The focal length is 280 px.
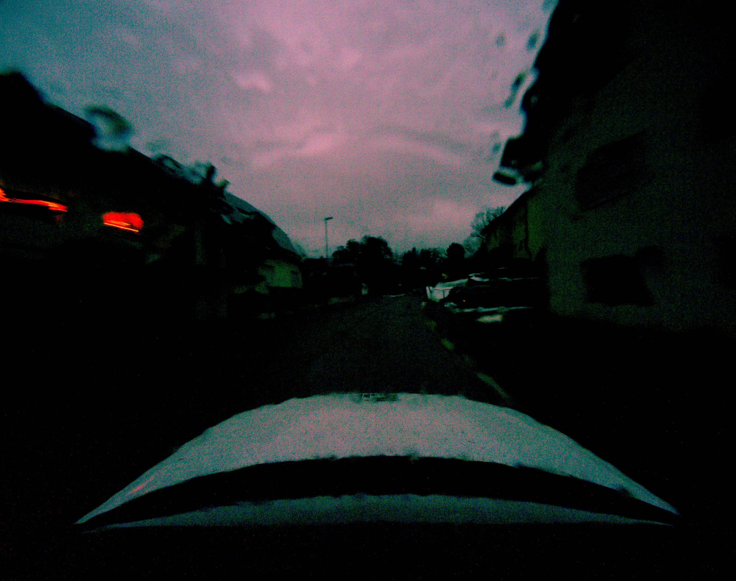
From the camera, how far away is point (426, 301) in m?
25.1

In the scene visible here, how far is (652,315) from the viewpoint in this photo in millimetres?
5879

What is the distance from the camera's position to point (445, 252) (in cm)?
5257

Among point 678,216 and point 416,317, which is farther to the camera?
point 416,317

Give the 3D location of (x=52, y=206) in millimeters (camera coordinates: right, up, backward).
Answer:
(-9119, 2321, -7822)

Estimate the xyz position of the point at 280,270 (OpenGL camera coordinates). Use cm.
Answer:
(-733, 146, -2177)

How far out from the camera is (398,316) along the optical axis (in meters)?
14.8

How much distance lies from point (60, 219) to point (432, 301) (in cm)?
2267

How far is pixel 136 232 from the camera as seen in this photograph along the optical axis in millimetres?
10662

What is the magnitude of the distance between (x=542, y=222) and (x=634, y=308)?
13.3ft

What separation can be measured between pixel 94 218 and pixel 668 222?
592 inches

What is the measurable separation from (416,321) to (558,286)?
18.3 feet

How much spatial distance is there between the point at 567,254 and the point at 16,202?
15.1 m

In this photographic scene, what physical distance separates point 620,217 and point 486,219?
3381mm

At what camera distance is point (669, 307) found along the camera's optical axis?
5.50 meters

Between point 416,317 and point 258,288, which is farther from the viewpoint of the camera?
point 258,288

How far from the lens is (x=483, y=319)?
1141 centimetres

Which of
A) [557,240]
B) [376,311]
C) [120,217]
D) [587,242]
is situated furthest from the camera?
[376,311]

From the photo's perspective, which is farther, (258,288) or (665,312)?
(258,288)

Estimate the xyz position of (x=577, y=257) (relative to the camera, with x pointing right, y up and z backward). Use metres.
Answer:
(5.89, 0.91, -7.94)

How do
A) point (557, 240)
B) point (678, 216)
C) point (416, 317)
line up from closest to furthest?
point (678, 216), point (557, 240), point (416, 317)

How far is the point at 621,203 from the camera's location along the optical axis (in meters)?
6.48

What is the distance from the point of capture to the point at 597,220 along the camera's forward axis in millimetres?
7156
